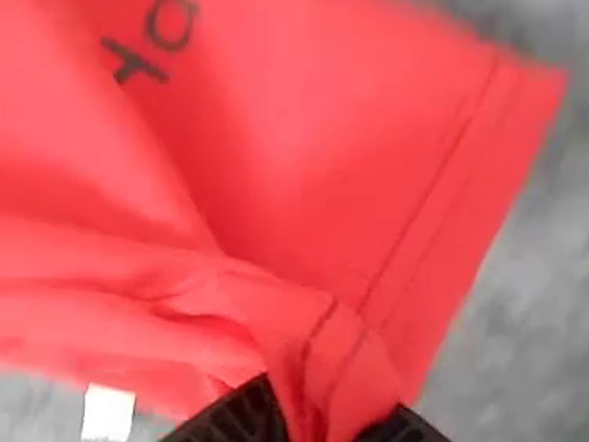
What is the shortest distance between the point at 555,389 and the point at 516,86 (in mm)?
100

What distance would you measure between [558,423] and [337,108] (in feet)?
0.414

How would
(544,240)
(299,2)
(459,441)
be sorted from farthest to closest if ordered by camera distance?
(459,441)
(544,240)
(299,2)

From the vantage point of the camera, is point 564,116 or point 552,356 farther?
point 552,356

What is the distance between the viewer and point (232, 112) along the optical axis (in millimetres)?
171

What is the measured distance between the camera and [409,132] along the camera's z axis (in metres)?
0.168

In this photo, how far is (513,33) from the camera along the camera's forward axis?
0.585 feet

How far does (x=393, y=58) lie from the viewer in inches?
6.57

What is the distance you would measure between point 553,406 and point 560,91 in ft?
0.337

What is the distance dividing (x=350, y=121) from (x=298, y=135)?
0.013 m

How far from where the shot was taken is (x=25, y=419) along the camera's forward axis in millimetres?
235

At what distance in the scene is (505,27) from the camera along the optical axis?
178mm

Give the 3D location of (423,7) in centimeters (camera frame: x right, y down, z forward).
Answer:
(3.2, -5.3, 17.7)

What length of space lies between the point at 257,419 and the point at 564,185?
4.59 inches

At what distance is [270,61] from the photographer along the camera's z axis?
0.554ft

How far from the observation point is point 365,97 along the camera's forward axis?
16.8 centimetres

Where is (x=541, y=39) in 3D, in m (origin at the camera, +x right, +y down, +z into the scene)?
(0.063, -0.046, 0.178)

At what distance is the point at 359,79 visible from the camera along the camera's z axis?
168 mm

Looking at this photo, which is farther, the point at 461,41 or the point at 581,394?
the point at 581,394

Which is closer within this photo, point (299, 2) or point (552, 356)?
point (299, 2)

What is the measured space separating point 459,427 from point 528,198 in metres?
0.079

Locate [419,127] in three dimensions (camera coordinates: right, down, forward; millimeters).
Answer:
(30, -22, 168)

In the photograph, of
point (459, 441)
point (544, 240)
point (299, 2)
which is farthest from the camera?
point (459, 441)
